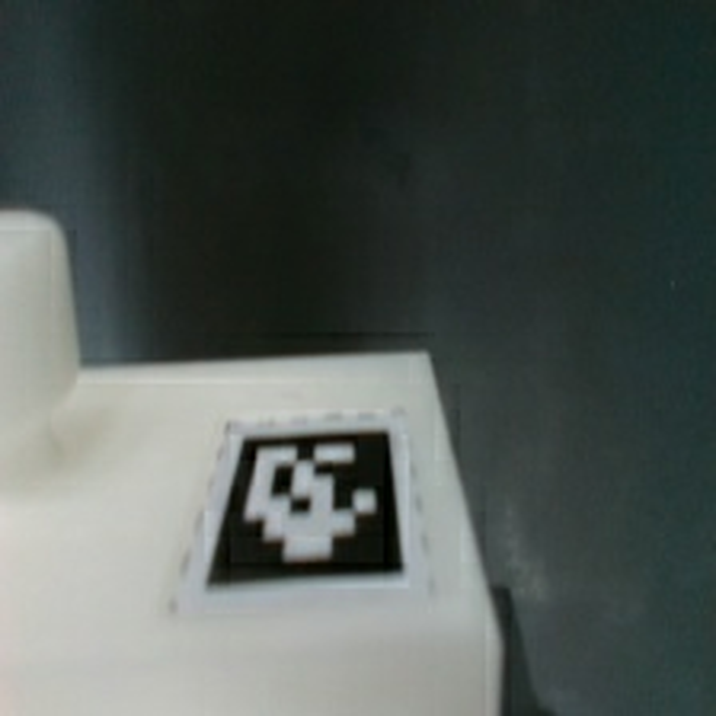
The range from the camera to the surface at (x=254, y=215) is 13 centimeters.
The camera is separated from the surface at (x=532, y=158) by 13 centimeters.
The photo places the surface at (x=276, y=135) at a depth of 13 centimeters.
A string stretched from the surface at (x=71, y=59) to the surface at (x=407, y=36) would measure 8 centimeters.
The nearer to the camera, of the surface at (x=71, y=59) and the surface at (x=640, y=653), is the surface at (x=71, y=59).
distance from the surface at (x=276, y=135) to the surface at (x=532, y=158) is roughly 7 centimeters
Seen from the camera, the surface at (x=484, y=62) lies at a depth of 13 centimeters.
The straight-line distance between the surface at (x=484, y=62) and the surface at (x=640, y=653) is 12 centimeters.
